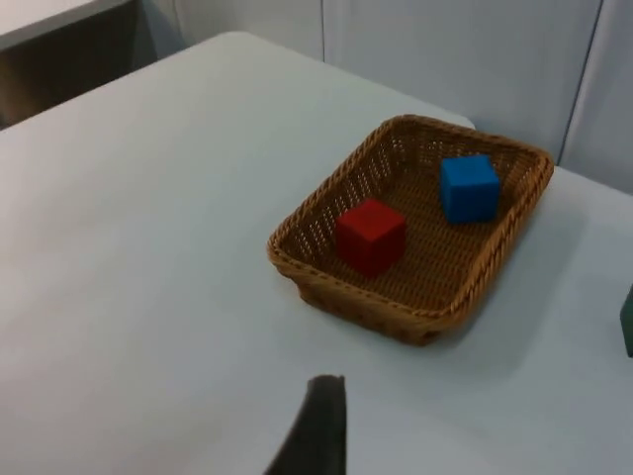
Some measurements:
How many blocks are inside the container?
Two
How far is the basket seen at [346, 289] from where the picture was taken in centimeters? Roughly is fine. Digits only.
51
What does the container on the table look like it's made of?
Woven wicker or a similar material
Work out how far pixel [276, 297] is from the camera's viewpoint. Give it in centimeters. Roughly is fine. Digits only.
59
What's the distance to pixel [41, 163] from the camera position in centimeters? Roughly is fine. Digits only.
78
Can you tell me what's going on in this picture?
A brown basket holding a red block and a blue block sits on a white table, with a dark, blurry shape at the bottom edge and part of a dark green object at the right.
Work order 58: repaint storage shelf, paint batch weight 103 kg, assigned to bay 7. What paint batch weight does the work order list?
103 kg
